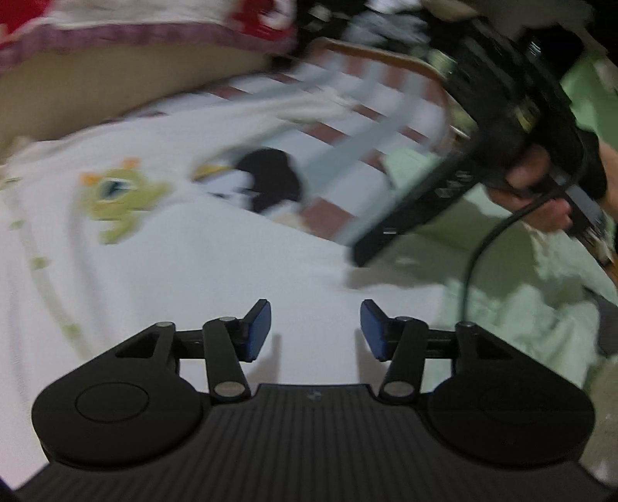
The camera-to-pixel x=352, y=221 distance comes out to 37.1 cm.
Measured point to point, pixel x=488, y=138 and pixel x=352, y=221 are 23.7 cm apart.
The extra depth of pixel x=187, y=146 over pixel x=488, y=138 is 26.5 cm.
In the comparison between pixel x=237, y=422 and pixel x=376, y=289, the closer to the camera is pixel x=237, y=422.
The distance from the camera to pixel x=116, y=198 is 29.0 cm.
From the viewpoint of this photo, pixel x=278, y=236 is 30.7 cm away.
